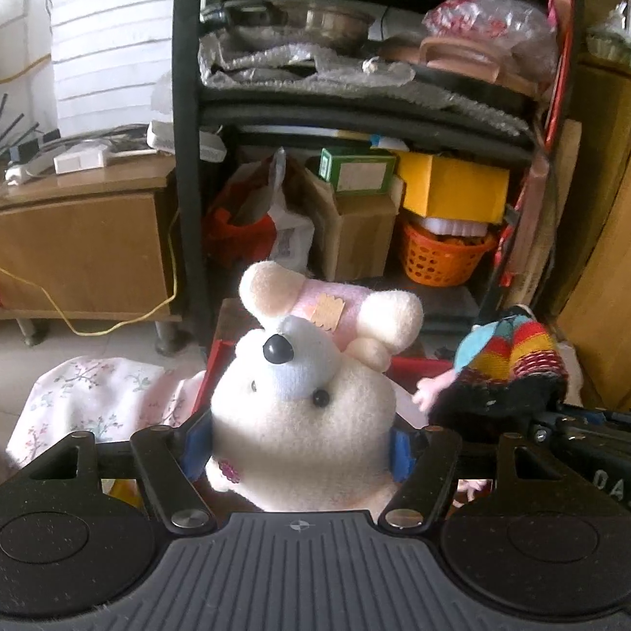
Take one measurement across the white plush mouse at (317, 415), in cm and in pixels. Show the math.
Real size ≈ 6.1 cm
Opposite edges: (211, 409), (393, 420)
Size in pixels = sqrt((393 - 211)^2 + (420 - 409)^2) = 182 px
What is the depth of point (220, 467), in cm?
11.3
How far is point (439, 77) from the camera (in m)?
0.381
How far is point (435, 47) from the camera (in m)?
0.346
